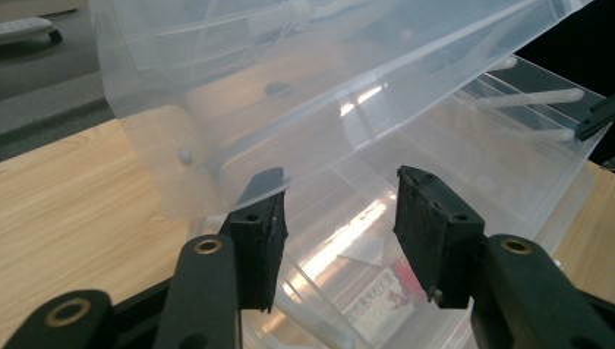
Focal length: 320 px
Q: Determine the distance from point (95,66) to point (141,336). Report lengths in m.
A: 1.77 metres
Q: which is nearer, point (40,59) or point (88,157)
A: point (88,157)
Q: Camera-to-point (60,91) range, in m?
A: 1.34 metres
Q: Find the distance between point (12,113) and the camera. Report lengths in m.
A: 1.23 metres
Q: Is distance camera to point (95,66) smaller than 3 metres? Reply YES or NO.
A: YES
Q: Point (141,336) — depth, in m?
A: 0.06 metres
